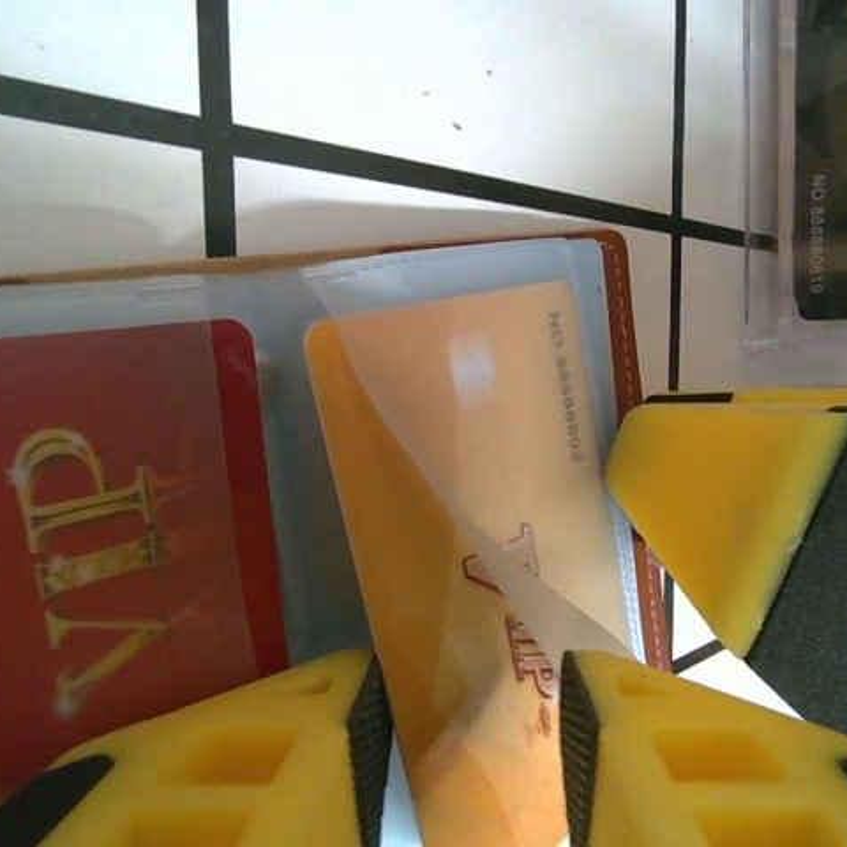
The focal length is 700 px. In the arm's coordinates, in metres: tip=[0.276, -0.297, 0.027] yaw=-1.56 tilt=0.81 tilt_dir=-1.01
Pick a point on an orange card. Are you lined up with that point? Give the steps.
Orange card: pixel (468, 459)
Going straight down, the gripper lands at: (474, 681)
Error right in the picture: about 0.003 m
Error up in the picture: about 0.029 m
Picture right, in the arm's axes = (cos(yaw), sin(yaw)) = (cos(-1.56), sin(-1.56)) = (0.011, -1.000)
Picture up, in the arm's axes = (-sin(yaw), cos(yaw)) = (1.000, 0.011)
Move = error right * picture right + error up * picture up = 0.003 * (0.011, -1.000) + 0.029 * (1.000, 0.011) = (0.029, -0.003) m
Target = tip + move = (0.276, -0.297) + (0.029, -0.003) = (0.305, -0.300) m
Length of the move = sqrt(0.029^2 + (-0.003)^2) = 0.029 m
Lined up (within 0.02 m)? 0.029 >= 0.02, so no
